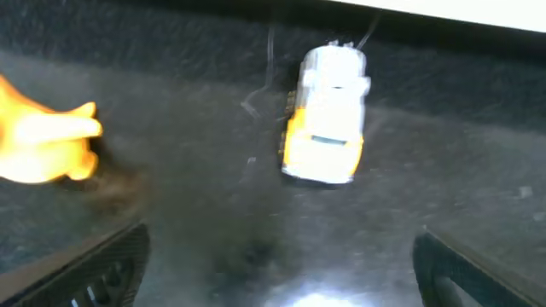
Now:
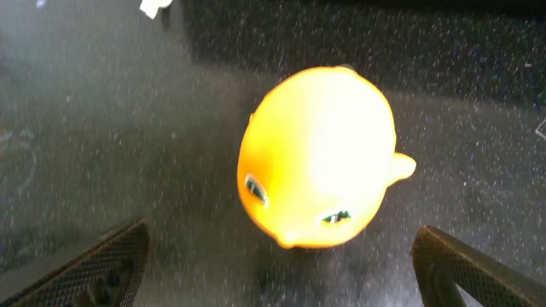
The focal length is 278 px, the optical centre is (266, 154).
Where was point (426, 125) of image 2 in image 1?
[166, 103]
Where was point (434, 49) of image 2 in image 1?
[186, 42]
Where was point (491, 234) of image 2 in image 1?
[196, 183]
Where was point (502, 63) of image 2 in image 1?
[232, 55]
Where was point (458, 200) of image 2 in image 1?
[177, 160]
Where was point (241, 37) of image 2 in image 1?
[19, 24]
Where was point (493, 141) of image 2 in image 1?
[212, 114]
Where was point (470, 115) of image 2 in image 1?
[200, 94]
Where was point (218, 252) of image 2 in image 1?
out of view
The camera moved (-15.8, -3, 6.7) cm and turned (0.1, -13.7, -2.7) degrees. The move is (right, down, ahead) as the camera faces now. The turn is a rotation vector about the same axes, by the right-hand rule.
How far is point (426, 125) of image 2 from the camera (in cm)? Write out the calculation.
Match in image 1: (166, 103)
Lens distortion: small
With the camera's turn undone = (166, 103) rotated by (-0.1, 13.7, 2.7) degrees = (239, 103)
Disparity in x = 239 − 426 = -187 px
Pixels from centre = 239 − 266 = -27 px
Depth = (focal length × move right − pixels from centre × move ahead) ÷ disparity = (278 × (-15.8) − (-27) × 6.7) ÷ (-187) = (-4392.4 − (-180.9)) ÷ (-187) = -4211.5 ÷ (-187) = 22.5 cm
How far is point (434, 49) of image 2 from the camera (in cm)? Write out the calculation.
Match in image 1: (186, 42)
Lens distortion: small
With the camera's turn undone = (186, 42) rotated by (-0.1, 13.7, 2.7) degrees = (260, 45)
Disparity in x = 260 − 434 = -174 px
Pixels from centre = 260 − 266 = -6 px
Depth = (focal length × move right − pixels from centre × move ahead) ÷ disparity = (278 × (-15.8) − (-6) × 6.7) ÷ (-174) = (-4392.4 − (-40.2)) ÷ (-174) = -4352.2 ÷ (-174) = 25.0 cm
